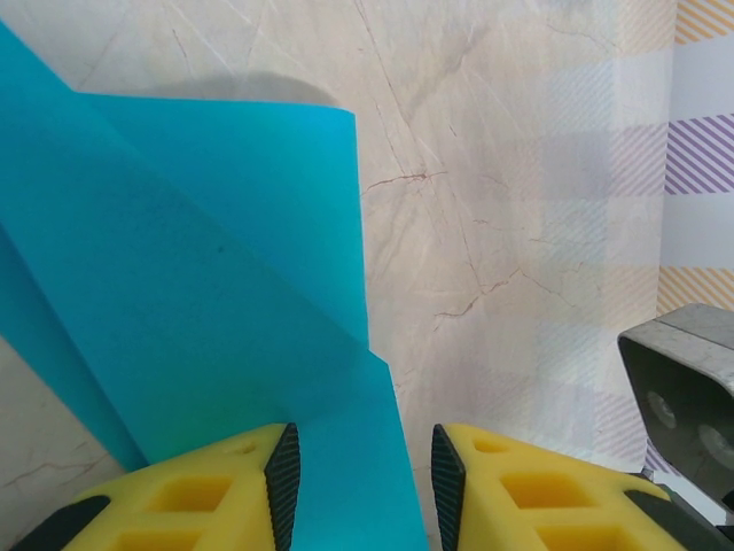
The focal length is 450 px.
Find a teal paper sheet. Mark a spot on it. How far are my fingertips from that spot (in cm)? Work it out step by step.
Where the fingertips would meet: at (364, 447), depth: about 9.3 cm
Teal paper sheet: at (200, 333), depth: about 7.9 cm
Forward = object depth - fingertip depth = 7.9 - 9.3 = -1.4 cm
Right of the fingertips: about -2.9 cm
Down from the fingertips: about -2.5 cm
Distance = sqrt(forward^2 + right^2 + down^2) = sqrt((-1.4)^2 + (-2.9)^2 + (-2.5)^2) = 4.1 cm
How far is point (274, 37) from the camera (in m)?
0.09
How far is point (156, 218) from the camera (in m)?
0.07
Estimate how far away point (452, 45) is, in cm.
14.3
